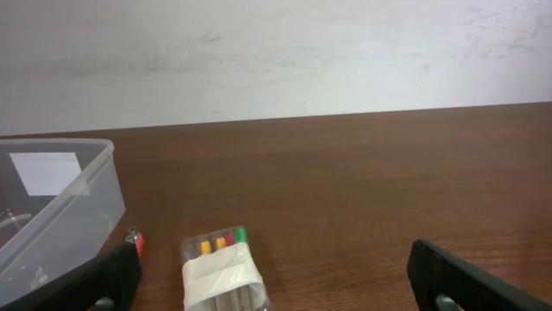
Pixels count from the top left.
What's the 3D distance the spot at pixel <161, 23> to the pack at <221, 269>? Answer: about 46.9 cm
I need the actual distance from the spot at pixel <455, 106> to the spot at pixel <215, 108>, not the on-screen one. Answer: about 55.6 cm
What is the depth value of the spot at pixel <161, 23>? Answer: about 52.4 cm
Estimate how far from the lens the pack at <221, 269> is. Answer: about 25.3 cm
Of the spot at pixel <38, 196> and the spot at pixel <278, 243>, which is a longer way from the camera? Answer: the spot at pixel <38, 196>
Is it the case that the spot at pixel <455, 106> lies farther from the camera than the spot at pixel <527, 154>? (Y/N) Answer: Y
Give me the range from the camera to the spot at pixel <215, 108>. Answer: about 60.9 cm
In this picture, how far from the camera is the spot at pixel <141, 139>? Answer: about 56.1 cm
